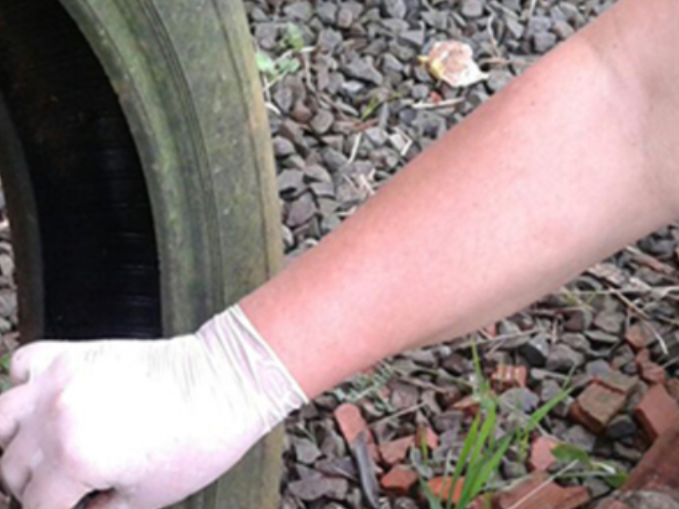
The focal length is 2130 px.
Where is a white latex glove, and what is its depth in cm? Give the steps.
Pixel: (133, 421)
Edge pixels: (2, 471), (284, 368)
Apparent span = sqrt((284 - 2)^2 + (471 - 368)^2) = 300 px
Actual span ≈ 13.6 cm
Distance = focal length * actual span / apparent span = 2130 * 13.6 / 300 = 96.6 cm
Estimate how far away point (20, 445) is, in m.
0.988
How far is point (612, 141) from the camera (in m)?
0.926
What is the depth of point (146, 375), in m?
0.970
